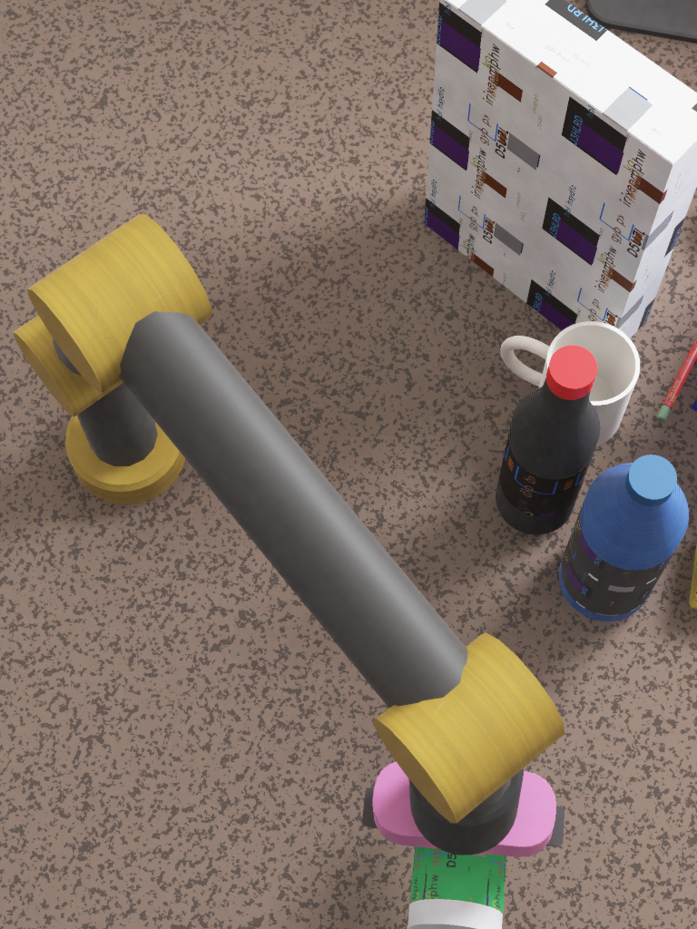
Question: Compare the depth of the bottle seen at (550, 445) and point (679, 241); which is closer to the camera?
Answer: Looks like the bottle seen at (550, 445).

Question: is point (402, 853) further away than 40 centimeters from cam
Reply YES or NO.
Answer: YES

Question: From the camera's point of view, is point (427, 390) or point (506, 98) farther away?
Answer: Point (427, 390), I'd say.

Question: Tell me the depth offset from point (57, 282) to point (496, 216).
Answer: Close to 36.1 centimeters.

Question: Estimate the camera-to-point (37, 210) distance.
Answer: Looks like 126.9 centimeters.

